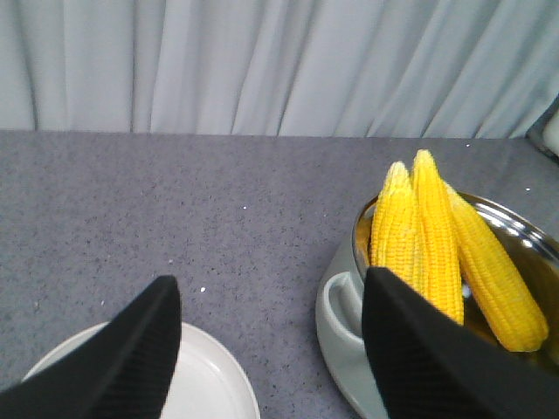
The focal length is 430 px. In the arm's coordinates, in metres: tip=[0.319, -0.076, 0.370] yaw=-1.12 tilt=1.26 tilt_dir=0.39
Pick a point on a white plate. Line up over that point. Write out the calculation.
White plate: pixel (210, 386)
Going straight down, the gripper lands: below the picture
Gap right in the picture ≈ 0.012 m
Gap up in the picture ≈ 0.115 m
Picture right, in the arm's axes = (cos(yaw), sin(yaw)) = (cos(-1.12), sin(-1.12)) = (0.436, -0.900)
Picture up, in the arm's axes = (-sin(yaw), cos(yaw)) = (0.900, 0.436)
Move = gap right × picture right + gap up × picture up = 0.012 × (0.436, -0.900) + 0.115 × (0.900, 0.436) = (0.109, 0.039) m
Goal = tip + move = (0.319, -0.076) + (0.109, 0.039) = (0.428, -0.037) m
Length of the move = √(0.109² + 0.039²) = 0.116 m
Lined up to begin with (within 0.02 m)? 0.116 ≥ 0.02, so no
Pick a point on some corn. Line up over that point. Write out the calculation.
Corn: pixel (515, 318)
Going straight down, the gripper lands: below the picture
Gap right in the picture ≈ 0.284 m
Gap up in the picture ≈ 0.168 m
Picture right, in the arm's axes = (cos(yaw), sin(yaw)) = (cos(-1.12), sin(-1.12)) = (0.436, -0.900)
Picture up, in the arm's axes = (-sin(yaw), cos(yaw)) = (0.900, 0.436)
Move = gap right × picture right + gap up × picture up = 0.284 × (0.436, -0.900) + 0.168 × (0.900, 0.436) = (0.275, -0.182) m
Goal = tip + move = (0.319, -0.076) + (0.275, -0.182) = (0.594, -0.258) m
Length of the move = √(0.275² + (-0.182)²) = 0.330 m
Lined up to begin with (within 0.02 m)? 0.330 ≥ 0.02, so no
